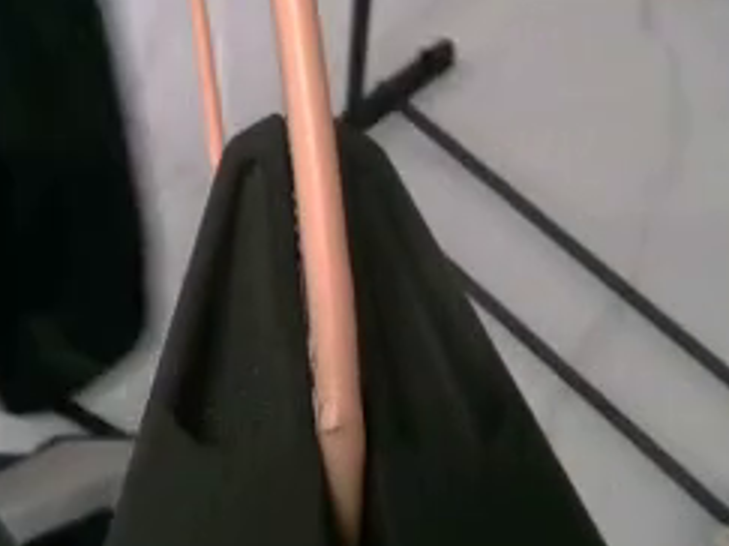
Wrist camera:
How far off is the spot at pixel (712, 115) from whoever took this picture (m)? Digits only. 1.48
Which one's nearer, the spot at pixel (553, 109) or the spot at pixel (628, 415)? spot at pixel (628, 415)
From this vantage point, how far off is the spot at pixel (241, 97) (m)? Digits only. 1.42
What is the direct line distance between the spot at pixel (241, 97) and the spot at pixel (424, 58) (m)? Digits only. 0.28
Is the spot at pixel (676, 175) less than 3 metres from the camera? Answer yes or no. Yes.
Find out if the spot at pixel (424, 58) is farther than 2.8 metres from the camera
Answer yes or no. No.
Work out how far the spot at pixel (514, 40) is from the camera's viewpoint. Measure in m. Digits only. 1.52
